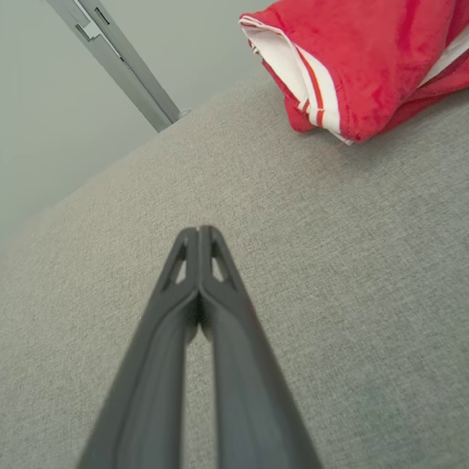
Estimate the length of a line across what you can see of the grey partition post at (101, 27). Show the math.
Physical size ≈ 7.1 cm
Edge pixels: (82, 43), (112, 19)
Apparent size = √((112 - 82)² + (43 - 19)²) = 38 px
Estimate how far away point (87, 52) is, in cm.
67.5
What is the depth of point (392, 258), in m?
0.172
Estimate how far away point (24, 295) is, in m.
0.361
